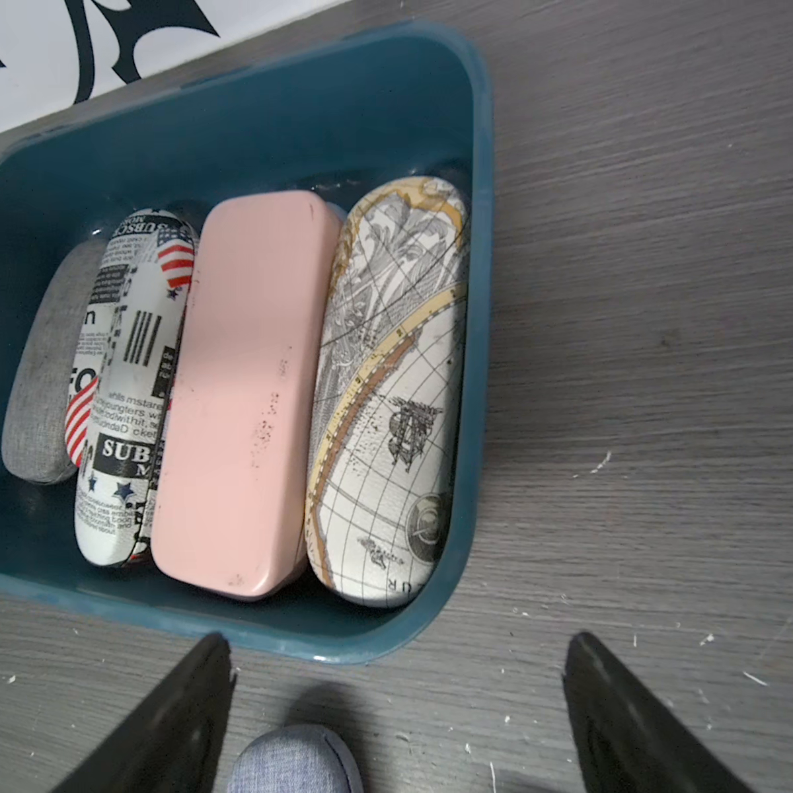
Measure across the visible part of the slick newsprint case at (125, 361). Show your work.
Real size ≈ 19.9 cm
Edges: (93, 564), (150, 209)
Size in pixels = sqrt((150 - 93)^2 + (564 - 209)^2) = 360 px
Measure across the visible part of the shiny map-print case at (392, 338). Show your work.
Real size ≈ 15.5 cm
Edges: (367, 605), (408, 177)
Size in pixels = sqrt((408 - 367)^2 + (605 - 177)^2) = 430 px
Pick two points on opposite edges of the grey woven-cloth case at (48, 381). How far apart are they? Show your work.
Real size ≈ 14.6 cm
Edges: (33, 482), (67, 254)
Size in pixels = sqrt((67 - 33)^2 + (482 - 254)^2) = 231 px
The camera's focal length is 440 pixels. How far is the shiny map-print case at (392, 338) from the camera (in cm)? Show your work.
Depth = focal length * real size / size in pixels = 440 * 15.5 / 430 = 15.9 cm
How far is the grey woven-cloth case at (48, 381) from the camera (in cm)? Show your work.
Depth = focal length * real size / size in pixels = 440 * 14.6 / 231 = 27.8 cm
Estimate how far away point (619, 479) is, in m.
0.20
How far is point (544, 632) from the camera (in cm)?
19.4
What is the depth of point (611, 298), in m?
0.21
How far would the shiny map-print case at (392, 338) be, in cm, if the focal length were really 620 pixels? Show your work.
Depth = focal length * real size / size in pixels = 620 * 15.5 / 430 = 22.3 cm
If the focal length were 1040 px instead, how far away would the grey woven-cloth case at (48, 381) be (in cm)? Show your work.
Depth = focal length * real size / size in pixels = 1040 * 14.6 / 231 = 65.7 cm
